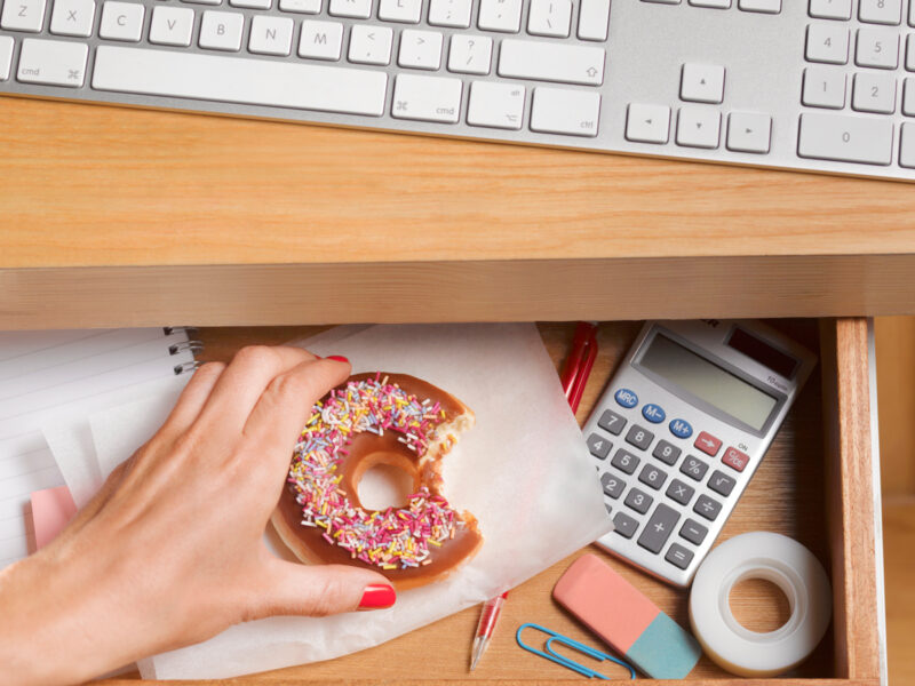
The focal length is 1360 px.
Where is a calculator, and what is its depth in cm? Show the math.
Pixel: (687, 433)
Endpoints: (628, 559), (745, 321)
Size in pixels = sqrt((745 - 628)^2 + (559 - 321)^2) = 265 px
Real size ≈ 11.3 cm
Distance from the camera = focal length * real size / size in pixels = 1360 * 11.3 / 265 = 58.0 cm
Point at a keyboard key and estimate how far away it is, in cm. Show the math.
Pixel: (239, 80)
Endpoints: (95, 66), (386, 92)
Size in pixels = sqrt((386 - 95)^2 + (92 - 66)^2) = 292 px
Real size ≈ 10.1 cm
Distance from the camera = focal length * real size / size in pixels = 1360 * 10.1 / 292 = 47.0 cm
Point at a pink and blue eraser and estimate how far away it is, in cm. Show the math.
Pixel: (627, 620)
Endpoints: (566, 571), (691, 670)
Size in pixels = sqrt((691 - 566)^2 + (670 - 571)^2) = 159 px
Real size ≈ 6.6 cm
Distance from the camera = focal length * real size / size in pixels = 1360 * 6.6 / 159 = 56.5 cm
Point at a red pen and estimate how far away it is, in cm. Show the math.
Pixel: (573, 393)
Endpoints: (470, 668), (594, 325)
Size in pixels = sqrt((594 - 470)^2 + (668 - 325)^2) = 365 px
Real size ≈ 15.8 cm
Distance from the camera = focal length * real size / size in pixels = 1360 * 15.8 / 365 = 58.9 cm
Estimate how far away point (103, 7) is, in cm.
47.1
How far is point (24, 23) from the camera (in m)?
0.470
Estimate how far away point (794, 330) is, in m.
0.581
